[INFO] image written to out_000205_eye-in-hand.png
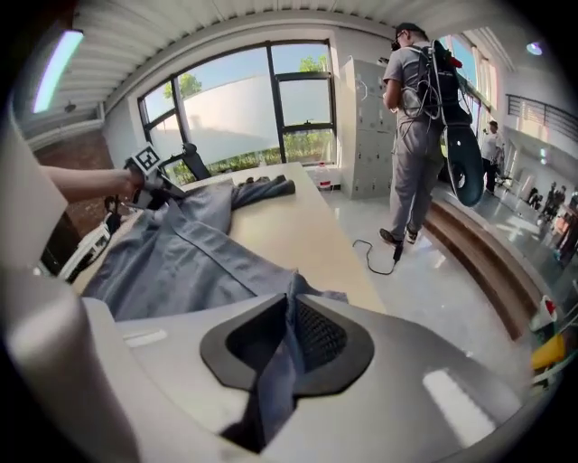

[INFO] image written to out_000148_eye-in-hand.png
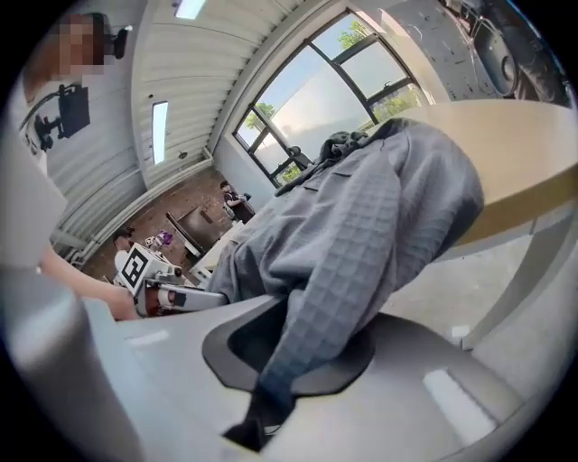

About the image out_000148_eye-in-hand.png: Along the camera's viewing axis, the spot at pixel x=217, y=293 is 0.17 metres out.
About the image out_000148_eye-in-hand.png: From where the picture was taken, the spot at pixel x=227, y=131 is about 2.57 metres away.
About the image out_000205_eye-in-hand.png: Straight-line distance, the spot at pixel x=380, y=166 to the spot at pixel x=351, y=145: 0.51 metres.
